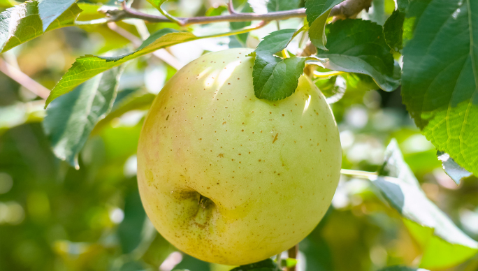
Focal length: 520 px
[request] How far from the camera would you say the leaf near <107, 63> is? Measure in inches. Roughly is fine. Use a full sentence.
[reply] The leaf near <107, 63> appears at a camera distance of 8 in.
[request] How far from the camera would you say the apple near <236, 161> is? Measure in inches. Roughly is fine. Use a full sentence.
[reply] The apple near <236, 161> appears at a camera distance of 7 in.
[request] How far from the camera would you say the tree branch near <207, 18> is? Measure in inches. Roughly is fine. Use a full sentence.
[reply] The tree branch near <207, 18> appears at a camera distance of 9 in.
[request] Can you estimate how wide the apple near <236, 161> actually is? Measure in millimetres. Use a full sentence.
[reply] From the image, the width of the apple near <236, 161> is estimated at 76 mm.
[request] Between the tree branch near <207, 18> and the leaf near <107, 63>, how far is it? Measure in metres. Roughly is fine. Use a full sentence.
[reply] Going straight from the leaf near <107, 63> to the tree branch near <207, 18> covers 0.05 m.
